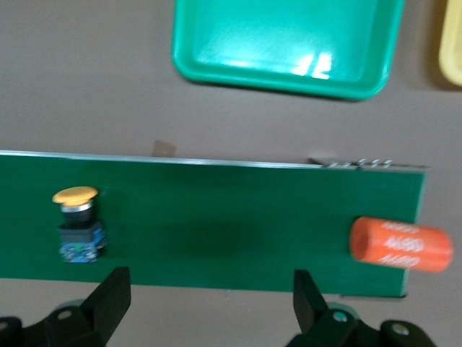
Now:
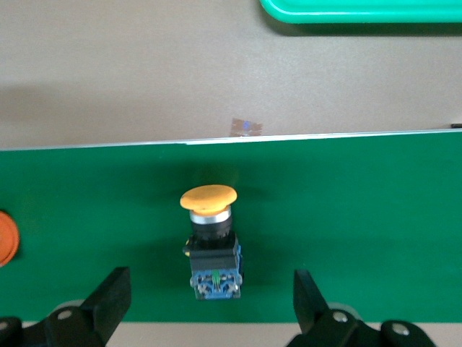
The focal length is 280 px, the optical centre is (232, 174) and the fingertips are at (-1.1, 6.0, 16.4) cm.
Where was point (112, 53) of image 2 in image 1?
[66, 83]
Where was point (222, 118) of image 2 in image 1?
[146, 138]
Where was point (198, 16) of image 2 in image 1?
[132, 64]
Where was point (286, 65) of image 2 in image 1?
[195, 106]
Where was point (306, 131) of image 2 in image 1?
[205, 154]
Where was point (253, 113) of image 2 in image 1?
[170, 138]
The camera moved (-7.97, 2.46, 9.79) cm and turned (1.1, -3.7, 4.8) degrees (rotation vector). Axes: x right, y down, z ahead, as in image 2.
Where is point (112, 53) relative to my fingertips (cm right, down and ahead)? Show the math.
In image 1: (66, 83)
Lens distortion: small
With the camera's turn undone = (66, 83) rotated by (-1.1, 3.7, -4.8) degrees = (84, 105)
Shift in y = 105 - 53 = 52 px
Pixels from centre = 105 - 174 = -69 px
Depth = (focal length · move down - pixels from centre · move ahead) / shift = (280 · 2.46 - (-69) · 9.79) / 52 = (688.8 - (-675.51)) / 52 = 1364.31 / 52 = 26.2 cm
Right of the camera ≈ -11.4 cm
Down from the camera ≈ -11.4 cm
From the fingertips = (right, down, depth) - fingertips = (-11.4, -11.4, 26.2) - (-1.1, 6.0, 16.4) = (-10.3, -17.4, 9.8) cm
Is that point where the fingertips would close? no
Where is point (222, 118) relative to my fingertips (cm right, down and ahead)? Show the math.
In image 1: (146, 138)
Lens distortion: small
With the camera's turn undone = (146, 138) rotated by (-1.1, 3.7, -4.8) degrees = (163, 150)
Shift in x = 163 - 222 = -59 px
Pixels from centre = 163 - 232 = -69 px
Depth = (focal length · move right - pixels from centre · move ahead) / shift = (280 · (-7.97) - (-69) · 9.79) / (-59) = (-2231.6 - (-675.51)) / (-59) = -1556.09 / (-59) = 26.4 cm
Right of the camera = (x - centre x) · depth / focal length = (222 - 232) · 26.4 / 280 = -0.9 cm
Down from the camera = (y - centre y) · depth / focal length = (118 - 174) · 26.4 / 280 = -5.3 cm
From the fingertips = (right, down, depth) - fingertips = (-0.9, -5.3, 26.4) - (-1.1, 6.0, 16.4) = (0.2, -11.3, 10.0) cm
Is that point where the fingertips would close? no
